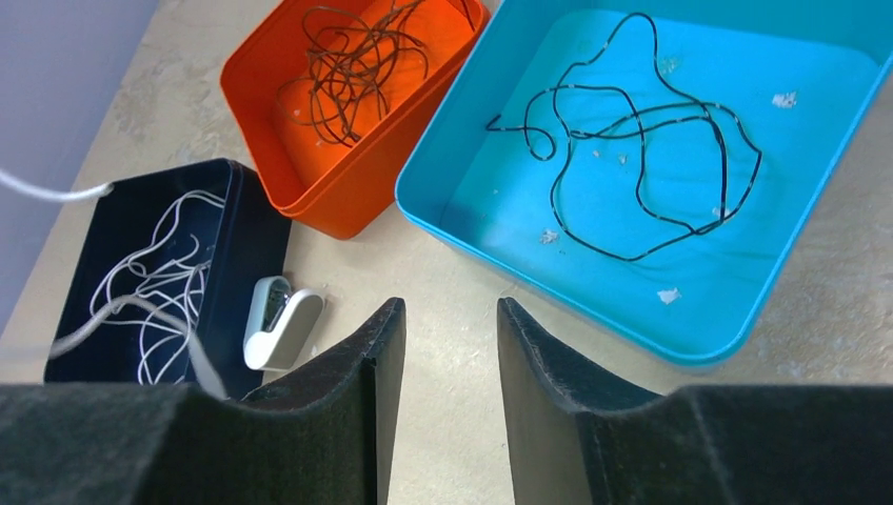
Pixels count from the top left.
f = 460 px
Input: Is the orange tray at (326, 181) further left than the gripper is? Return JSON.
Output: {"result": true}
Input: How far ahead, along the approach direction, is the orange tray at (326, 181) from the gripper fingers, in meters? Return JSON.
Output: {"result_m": 0.136}
